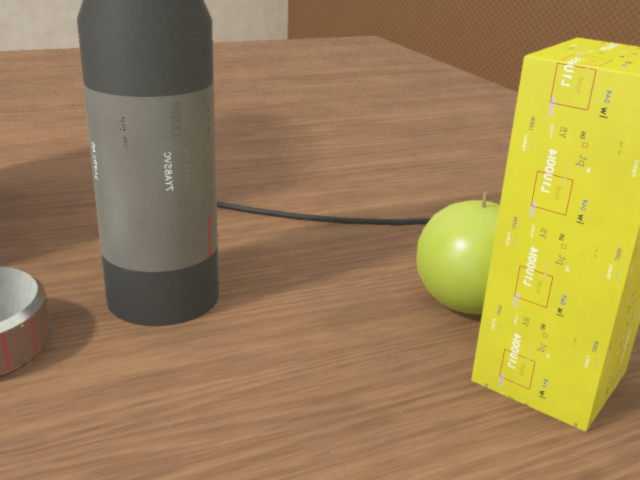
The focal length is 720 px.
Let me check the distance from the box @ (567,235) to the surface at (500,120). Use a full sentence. The actual distance between the box @ (567,235) and the surface at (500,120) is close to 23.4 inches.
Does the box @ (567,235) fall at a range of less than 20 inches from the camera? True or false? true
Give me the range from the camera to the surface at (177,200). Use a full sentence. The distance from the camera to the surface at (177,200) is 16.9 inches.
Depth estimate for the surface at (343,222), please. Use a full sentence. Looking through the camera, the surface at (343,222) is about 24.1 inches away.
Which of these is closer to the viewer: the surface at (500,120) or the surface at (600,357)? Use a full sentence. Out of the surface at (500,120) and the surface at (600,357), closest to the camera is the surface at (600,357).
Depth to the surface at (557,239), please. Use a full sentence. Measured from the camera, the surface at (557,239) is 14.2 inches away.
